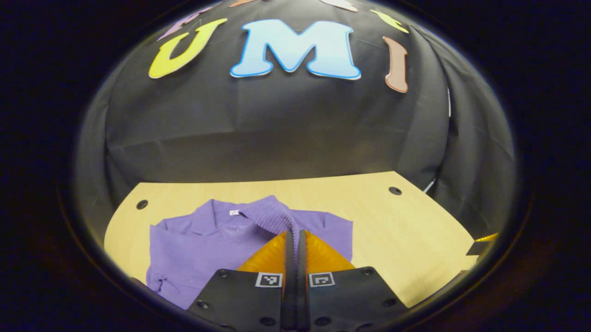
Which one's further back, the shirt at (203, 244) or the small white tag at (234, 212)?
small white tag
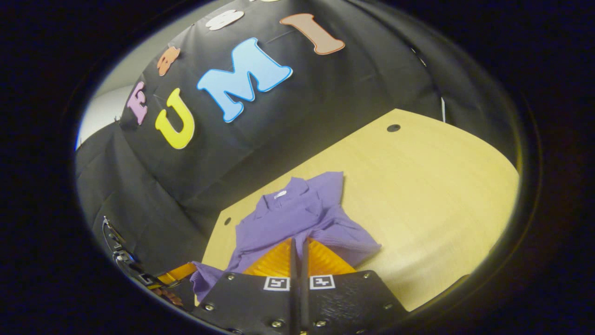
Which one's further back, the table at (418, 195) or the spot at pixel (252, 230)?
spot at pixel (252, 230)
